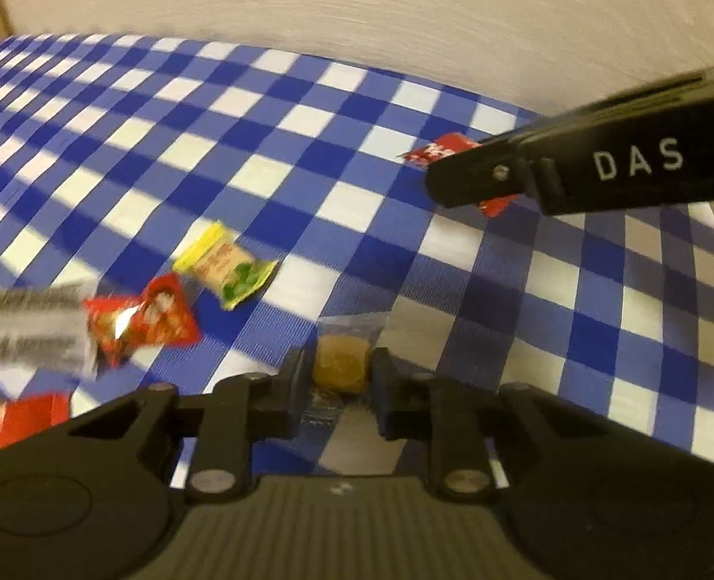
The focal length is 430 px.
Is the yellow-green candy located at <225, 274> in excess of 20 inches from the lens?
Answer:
no
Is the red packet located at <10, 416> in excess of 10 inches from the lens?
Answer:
no
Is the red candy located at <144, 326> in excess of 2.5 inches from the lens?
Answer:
yes
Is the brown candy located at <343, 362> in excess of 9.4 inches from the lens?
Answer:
no
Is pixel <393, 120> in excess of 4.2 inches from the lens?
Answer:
yes
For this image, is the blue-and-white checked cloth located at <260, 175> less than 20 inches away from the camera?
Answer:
yes
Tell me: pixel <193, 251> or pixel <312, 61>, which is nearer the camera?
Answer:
pixel <193, 251>
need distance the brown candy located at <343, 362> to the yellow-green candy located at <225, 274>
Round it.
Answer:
3 inches
